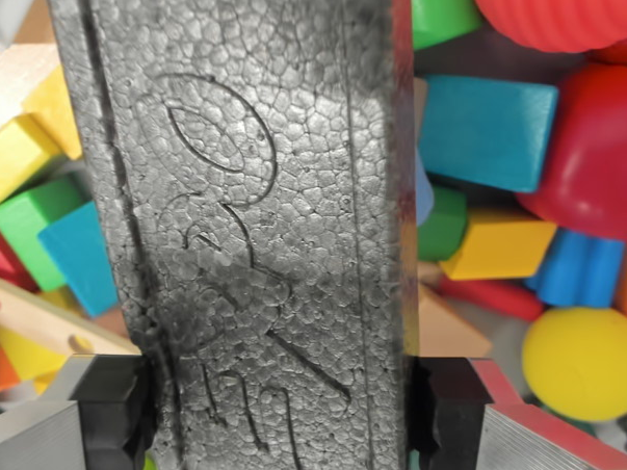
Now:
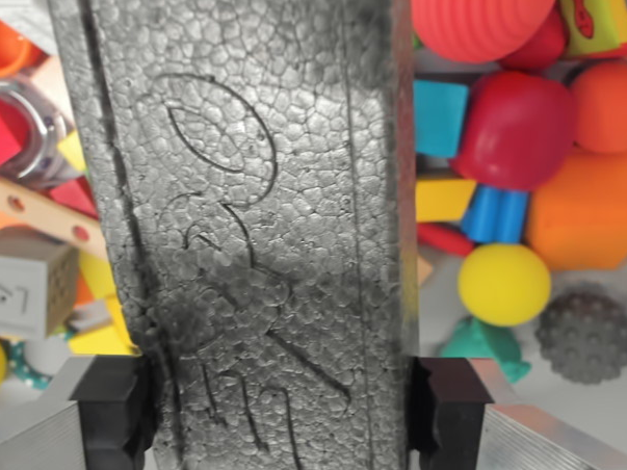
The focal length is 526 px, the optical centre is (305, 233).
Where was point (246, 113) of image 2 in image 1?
moved
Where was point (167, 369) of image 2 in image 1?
moved
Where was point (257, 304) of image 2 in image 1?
moved
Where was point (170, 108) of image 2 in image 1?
moved
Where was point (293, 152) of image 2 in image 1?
moved
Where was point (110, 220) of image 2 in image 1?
moved
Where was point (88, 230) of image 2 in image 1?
[0, 297]
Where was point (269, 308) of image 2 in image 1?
moved
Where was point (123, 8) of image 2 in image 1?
moved
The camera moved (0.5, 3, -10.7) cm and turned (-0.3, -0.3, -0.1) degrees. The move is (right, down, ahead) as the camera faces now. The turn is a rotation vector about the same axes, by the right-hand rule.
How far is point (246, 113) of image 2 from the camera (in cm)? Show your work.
Match in image 1: it moved, so can't triangulate
Depth by eye ≈ 11.3 cm
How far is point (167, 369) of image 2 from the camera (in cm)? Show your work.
Match in image 1: it moved, so can't triangulate
Depth by eye ≈ 14.2 cm
